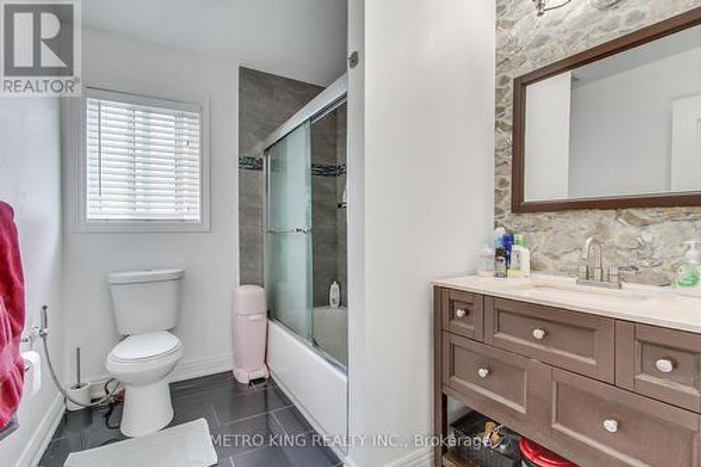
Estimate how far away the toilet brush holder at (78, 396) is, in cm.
207.6
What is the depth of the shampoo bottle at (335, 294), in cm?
260.7
